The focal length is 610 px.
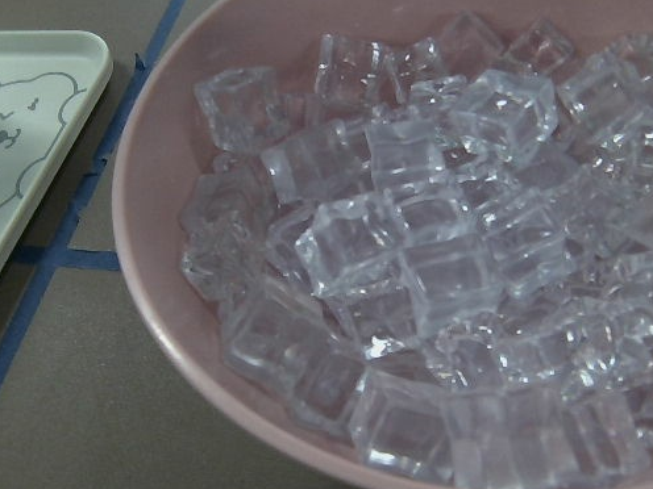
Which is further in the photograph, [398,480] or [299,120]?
[299,120]

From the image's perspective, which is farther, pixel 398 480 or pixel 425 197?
pixel 425 197

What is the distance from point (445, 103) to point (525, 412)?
110 mm

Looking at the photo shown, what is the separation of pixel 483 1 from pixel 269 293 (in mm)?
146

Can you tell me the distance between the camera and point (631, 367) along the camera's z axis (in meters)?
0.16

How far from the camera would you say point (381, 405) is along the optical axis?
16.2cm

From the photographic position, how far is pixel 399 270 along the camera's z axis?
183mm

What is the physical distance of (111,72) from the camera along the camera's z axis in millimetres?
347

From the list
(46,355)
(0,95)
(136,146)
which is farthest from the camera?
(0,95)

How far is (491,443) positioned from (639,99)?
0.416 ft

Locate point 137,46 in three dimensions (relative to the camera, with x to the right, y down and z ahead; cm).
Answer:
(-11.3, -11.8, 36.5)

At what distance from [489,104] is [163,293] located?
0.394ft

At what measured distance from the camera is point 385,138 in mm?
208

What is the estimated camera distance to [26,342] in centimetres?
26.0

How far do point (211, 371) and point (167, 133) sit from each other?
8.6cm

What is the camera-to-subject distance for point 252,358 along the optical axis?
16.9 centimetres

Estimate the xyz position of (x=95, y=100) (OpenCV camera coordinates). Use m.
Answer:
(-0.126, -0.078, 0.333)

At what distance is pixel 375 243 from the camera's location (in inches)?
7.29

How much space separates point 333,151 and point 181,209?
0.182ft

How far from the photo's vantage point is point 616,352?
0.534 ft

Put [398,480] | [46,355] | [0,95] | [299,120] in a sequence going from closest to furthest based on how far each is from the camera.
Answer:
1. [398,480]
2. [299,120]
3. [46,355]
4. [0,95]

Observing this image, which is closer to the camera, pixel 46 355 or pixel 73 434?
pixel 73 434

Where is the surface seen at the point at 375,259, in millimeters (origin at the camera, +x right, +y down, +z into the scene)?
(15, 5, 184)
